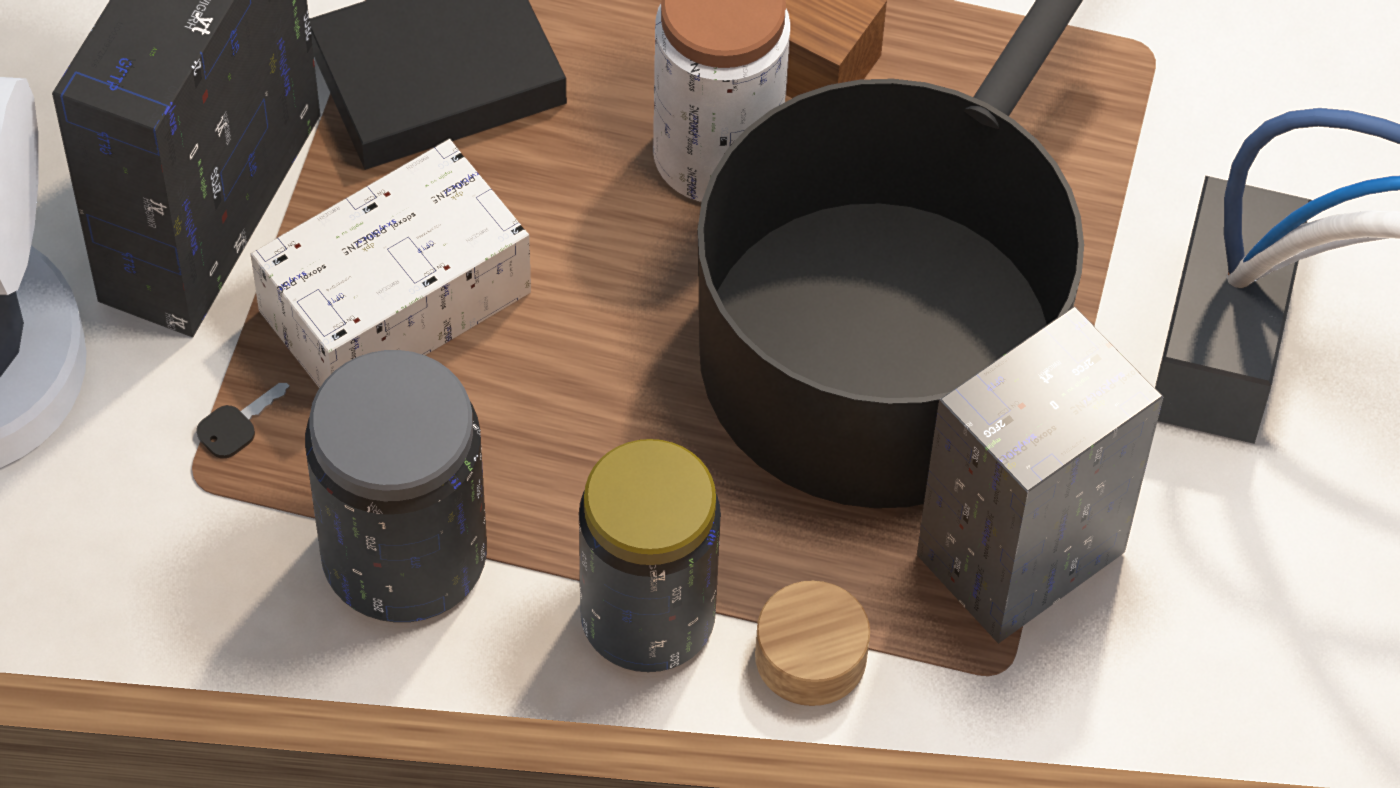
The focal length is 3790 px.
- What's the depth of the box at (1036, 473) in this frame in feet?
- 6.0 feet from the camera.
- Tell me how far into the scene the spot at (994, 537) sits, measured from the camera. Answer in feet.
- 6.2 feet, roughly.
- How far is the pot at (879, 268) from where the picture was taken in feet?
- Around 6.8 feet.
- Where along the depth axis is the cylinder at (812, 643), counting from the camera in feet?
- About 6.3 feet from the camera.
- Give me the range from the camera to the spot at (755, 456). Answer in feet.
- I'd estimate 6.6 feet.
